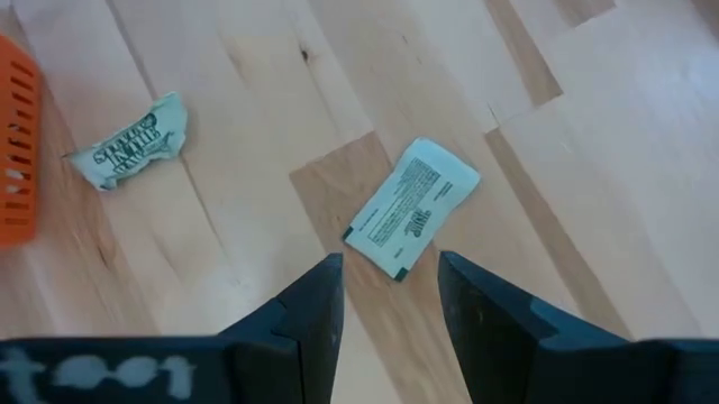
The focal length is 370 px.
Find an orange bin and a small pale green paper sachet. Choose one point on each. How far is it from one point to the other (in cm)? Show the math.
Orange bin: at (24, 152), depth ≈ 16.6 cm
Small pale green paper sachet: at (151, 140), depth ≈ 16.8 cm
Gap across the image ≈ 5.8 cm
Depth gap = 16.8 - 16.6 = 0.2 cm
Distance = √(gap across the image² + depth gap²) = √(5.8² + 0.2²) = 5.8 cm
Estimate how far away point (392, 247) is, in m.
0.17
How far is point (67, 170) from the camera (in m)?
0.18
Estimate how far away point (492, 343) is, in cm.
7.3
